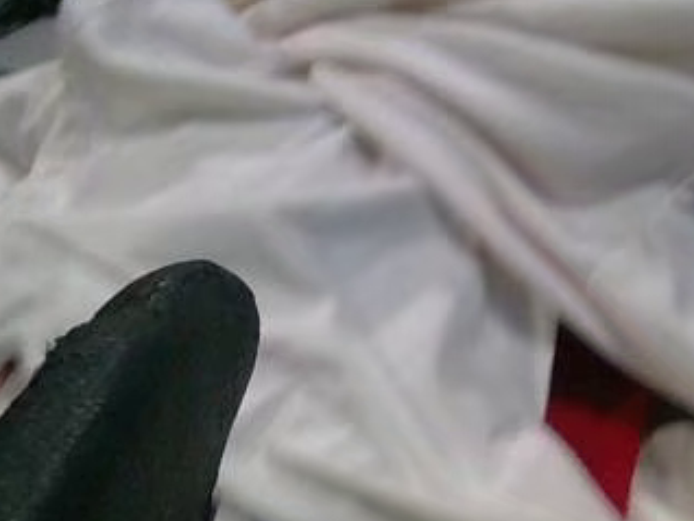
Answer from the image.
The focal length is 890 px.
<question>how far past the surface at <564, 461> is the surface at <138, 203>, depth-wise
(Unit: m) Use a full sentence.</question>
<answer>The surface at <138, 203> sits deeper in the scene than the surface at <564, 461>, by 0.075 meters.</answer>
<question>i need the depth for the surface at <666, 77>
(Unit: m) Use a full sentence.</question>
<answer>The image puts the surface at <666, 77> at a depth of 0.222 meters.</answer>
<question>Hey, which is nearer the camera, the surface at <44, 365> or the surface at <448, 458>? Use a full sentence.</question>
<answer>Of the surface at <44, 365> and the surface at <448, 458>, nearest the camera position is the surface at <44, 365>.</answer>
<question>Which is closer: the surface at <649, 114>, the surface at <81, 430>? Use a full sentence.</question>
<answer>From the camera's viewpoint, the closer of the surface at <649, 114> and the surface at <81, 430> is the surface at <81, 430>.</answer>
